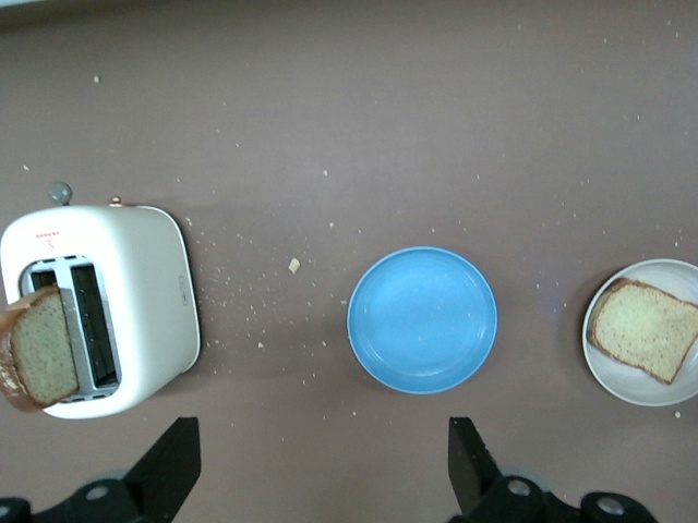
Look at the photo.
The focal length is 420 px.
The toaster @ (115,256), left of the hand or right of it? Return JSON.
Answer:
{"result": "left"}
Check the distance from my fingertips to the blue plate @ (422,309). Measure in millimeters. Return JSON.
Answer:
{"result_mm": 427}
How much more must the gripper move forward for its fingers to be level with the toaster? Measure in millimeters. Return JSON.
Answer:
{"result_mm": 263}
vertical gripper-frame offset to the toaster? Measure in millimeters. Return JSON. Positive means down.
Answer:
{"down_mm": -49}
